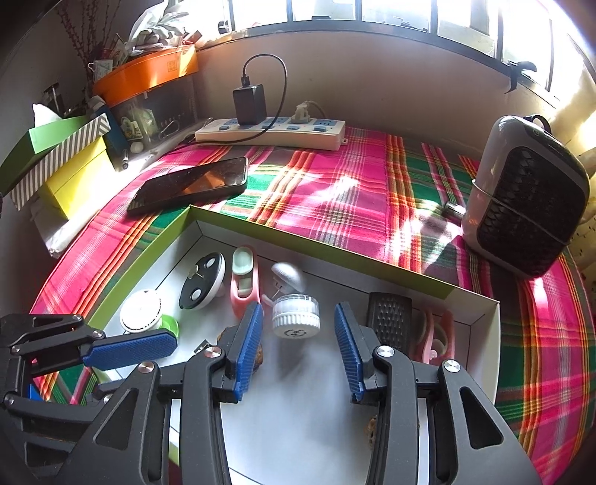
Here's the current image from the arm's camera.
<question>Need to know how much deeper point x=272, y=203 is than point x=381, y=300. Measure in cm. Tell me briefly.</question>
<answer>With point x=381, y=300 set to zero depth, point x=272, y=203 sits at 9.8 centimetres.</answer>
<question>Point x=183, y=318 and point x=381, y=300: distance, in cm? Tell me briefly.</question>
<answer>Straight-line distance, point x=183, y=318 to point x=381, y=300: 13.4 centimetres.</answer>
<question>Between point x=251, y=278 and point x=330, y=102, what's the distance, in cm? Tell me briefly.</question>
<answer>The straight-line distance between point x=251, y=278 and point x=330, y=102 is 40.7 centimetres.</answer>
